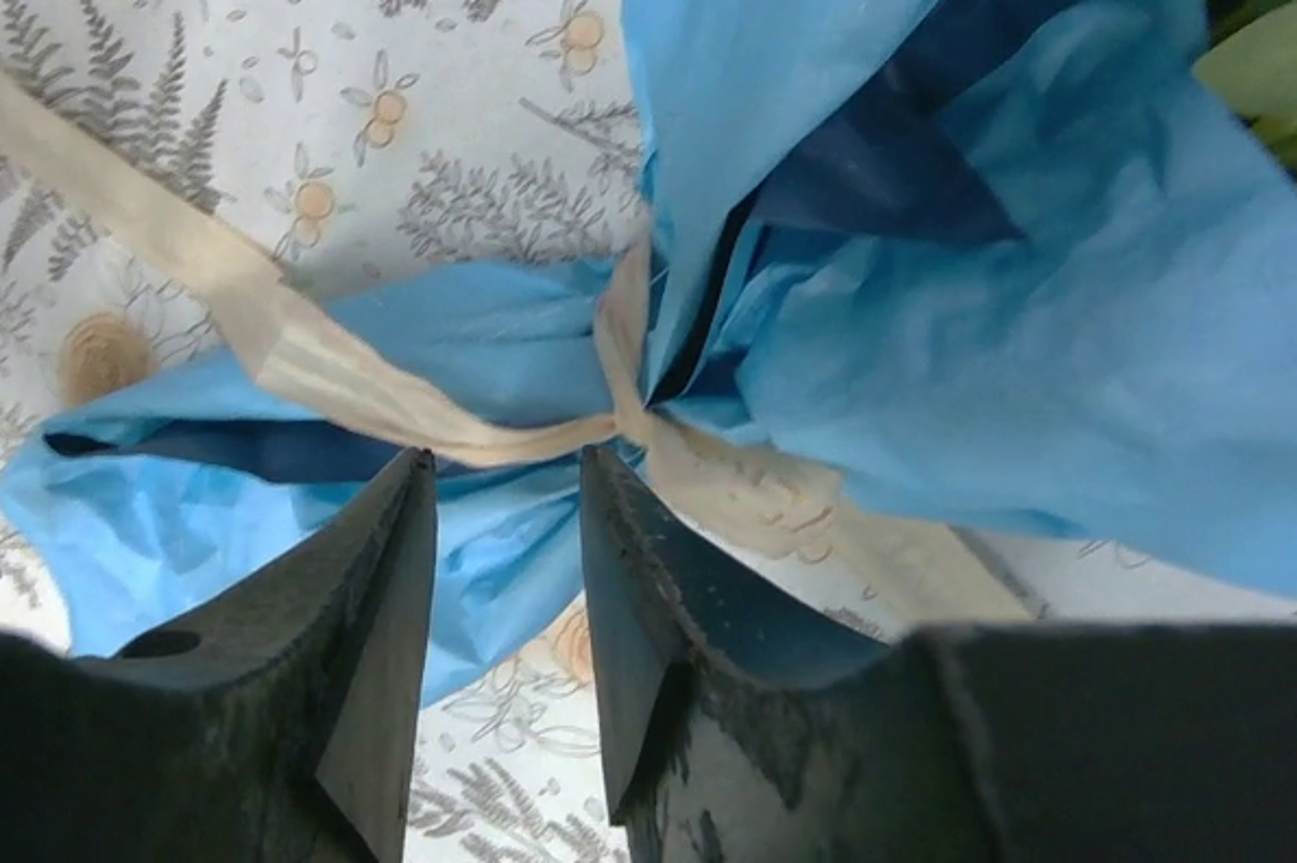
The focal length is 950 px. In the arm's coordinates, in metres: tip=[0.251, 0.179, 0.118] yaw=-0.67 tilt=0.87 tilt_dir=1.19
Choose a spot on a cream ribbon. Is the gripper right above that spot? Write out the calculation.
Cream ribbon: at (761, 493)
Spot straight below the gripper: (591, 423)
Error right in the picture ≈ 0.037 m
Error up in the picture ≈ -0.008 m
Picture right, in the arm's axes = (cos(yaw), sin(yaw)) = (cos(-0.67), sin(-0.67)) = (0.784, -0.621)
Picture up, in the arm's axes = (-sin(yaw), cos(yaw)) = (0.621, 0.784)
Move = error right × picture right + error up × picture up = 0.037 × (0.784, -0.621) + (-0.008) × (0.621, 0.784) = (0.024, -0.029) m
New position = tip + move = (0.251, 0.179) + (0.024, -0.029) = (0.275, 0.150) m
Distance to move = √(0.024² + (-0.029)²) = 0.038 m
Lined up (within 0.02 m)? 0.038 ≥ 0.02, so no
